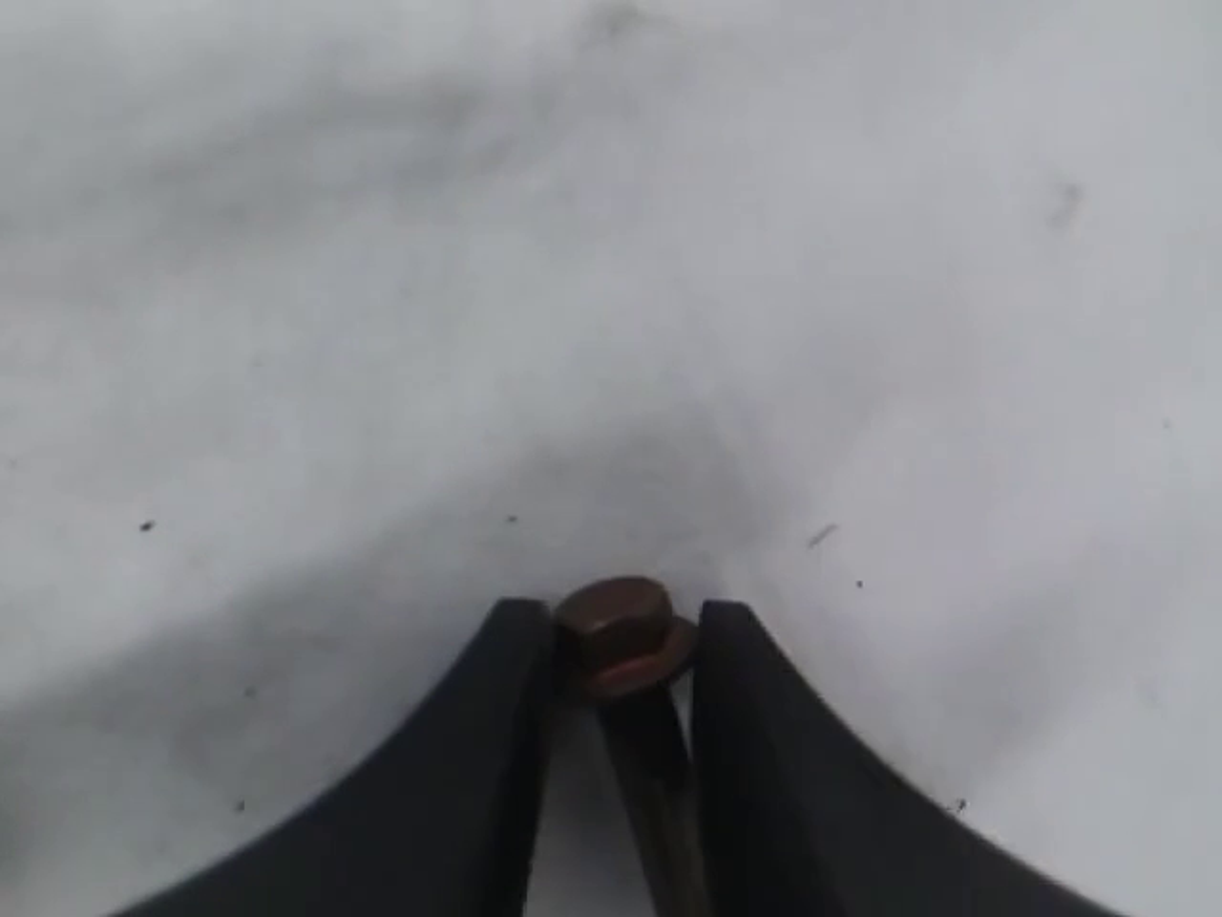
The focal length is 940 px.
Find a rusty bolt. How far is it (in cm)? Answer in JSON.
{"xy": [625, 644], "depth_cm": 11.1}
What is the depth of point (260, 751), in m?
0.11
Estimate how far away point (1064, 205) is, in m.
0.15
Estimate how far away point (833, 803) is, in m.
0.07
